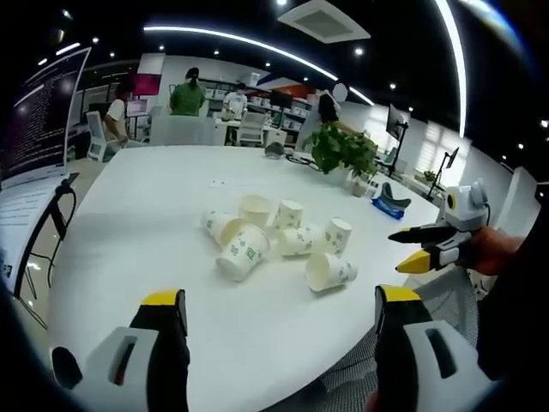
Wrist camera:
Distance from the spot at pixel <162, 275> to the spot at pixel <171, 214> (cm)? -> 19.2 cm
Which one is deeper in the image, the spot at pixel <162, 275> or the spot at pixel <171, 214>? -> The spot at pixel <171, 214>
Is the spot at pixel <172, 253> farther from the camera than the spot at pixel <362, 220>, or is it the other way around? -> The spot at pixel <362, 220>
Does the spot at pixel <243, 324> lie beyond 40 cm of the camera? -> No
